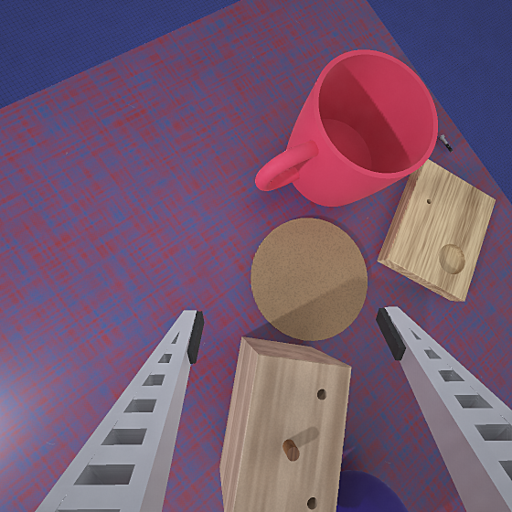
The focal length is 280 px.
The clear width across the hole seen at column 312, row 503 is 0.5 cm.
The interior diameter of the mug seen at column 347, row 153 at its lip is 7.6 cm.
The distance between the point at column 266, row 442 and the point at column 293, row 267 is 11.2 cm.
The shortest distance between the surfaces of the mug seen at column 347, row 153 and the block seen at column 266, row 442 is 9.8 cm.
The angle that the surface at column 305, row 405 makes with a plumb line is 90 degrees.
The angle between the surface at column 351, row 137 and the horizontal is 0 degrees.
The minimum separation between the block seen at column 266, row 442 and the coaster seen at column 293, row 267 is 0.4 cm.
